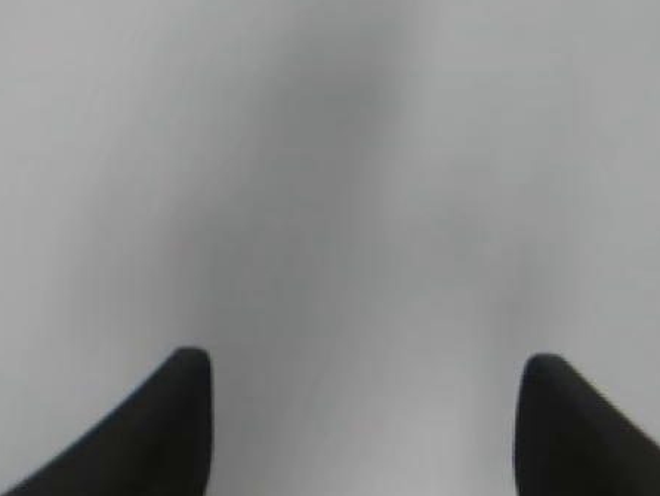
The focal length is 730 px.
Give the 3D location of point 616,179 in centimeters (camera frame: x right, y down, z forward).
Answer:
(10.8, -2.6, 27.1)

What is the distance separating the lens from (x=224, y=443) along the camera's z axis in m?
0.253

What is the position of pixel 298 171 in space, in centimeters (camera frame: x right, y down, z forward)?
(-1.2, -2.9, 27.2)

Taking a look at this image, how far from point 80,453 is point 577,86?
24.5cm

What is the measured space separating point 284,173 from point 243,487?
0.359 feet

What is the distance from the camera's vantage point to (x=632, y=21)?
0.285 m

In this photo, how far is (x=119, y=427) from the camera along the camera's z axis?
9.4 centimetres

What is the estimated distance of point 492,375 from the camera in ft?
0.842

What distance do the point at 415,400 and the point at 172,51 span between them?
0.160 metres

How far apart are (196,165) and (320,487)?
12.2 cm

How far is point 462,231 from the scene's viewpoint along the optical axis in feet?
0.875

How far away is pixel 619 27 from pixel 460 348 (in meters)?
0.145

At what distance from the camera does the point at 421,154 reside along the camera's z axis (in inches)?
10.74

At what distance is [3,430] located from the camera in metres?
0.255

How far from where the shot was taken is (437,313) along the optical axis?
0.261 metres

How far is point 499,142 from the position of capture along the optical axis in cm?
27.4

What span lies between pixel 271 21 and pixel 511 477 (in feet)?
0.624

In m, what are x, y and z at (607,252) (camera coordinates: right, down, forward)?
(0.102, 0.002, 0.265)
